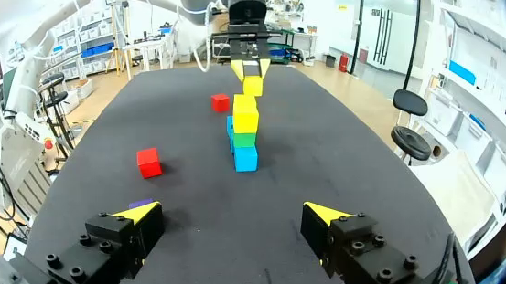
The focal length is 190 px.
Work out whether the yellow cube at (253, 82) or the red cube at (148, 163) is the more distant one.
It's the yellow cube.

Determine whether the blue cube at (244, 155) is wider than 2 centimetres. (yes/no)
Yes.

